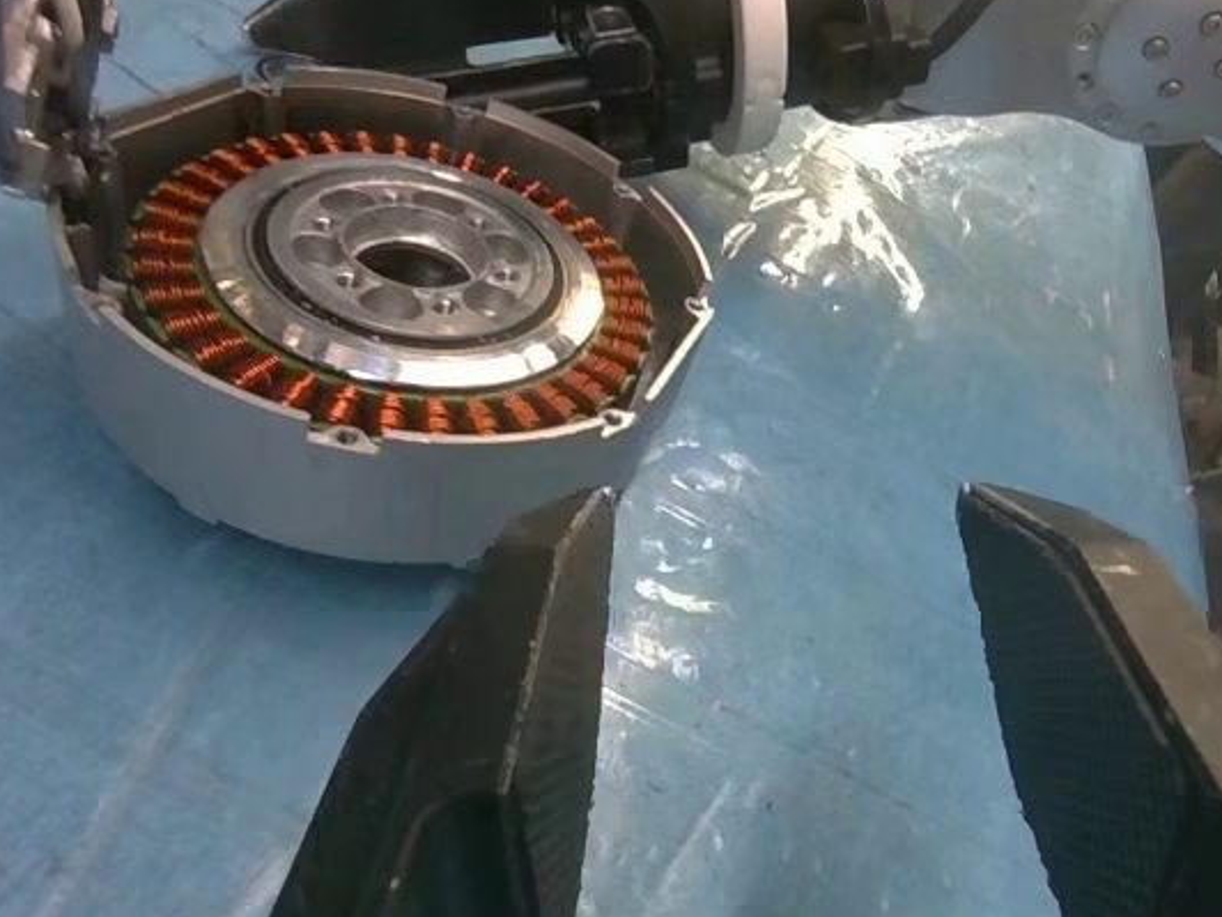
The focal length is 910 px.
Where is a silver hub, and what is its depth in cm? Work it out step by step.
Position in the image: (403, 272)
Edges: (201, 245), (602, 297)
Span in the image = √((602 - 201)² + (297 - 245)²) = 404 px
Physical span ≈ 5.8 cm
Distance = focal length × physical span / span in the image = 910 × 5.8 / 404 = 13.1 cm
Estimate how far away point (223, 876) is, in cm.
10.0
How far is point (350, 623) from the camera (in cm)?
12.6
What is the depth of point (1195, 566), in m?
0.205
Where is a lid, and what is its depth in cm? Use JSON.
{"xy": [14, 81], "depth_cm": 8.8}
